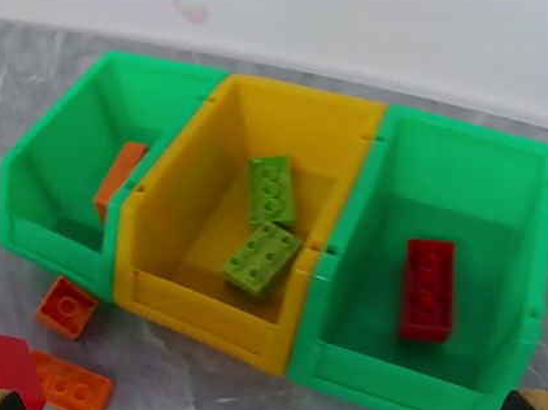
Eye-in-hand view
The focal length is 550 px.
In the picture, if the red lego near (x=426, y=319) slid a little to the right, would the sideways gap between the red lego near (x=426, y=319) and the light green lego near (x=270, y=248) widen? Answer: yes
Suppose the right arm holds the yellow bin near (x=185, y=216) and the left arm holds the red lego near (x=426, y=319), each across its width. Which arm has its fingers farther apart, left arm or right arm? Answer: right arm
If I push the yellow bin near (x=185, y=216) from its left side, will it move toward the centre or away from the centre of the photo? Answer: toward the centre
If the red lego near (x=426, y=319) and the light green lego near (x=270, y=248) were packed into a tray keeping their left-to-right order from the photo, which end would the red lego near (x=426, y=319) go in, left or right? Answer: right
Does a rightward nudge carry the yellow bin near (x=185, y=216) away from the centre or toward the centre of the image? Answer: toward the centre
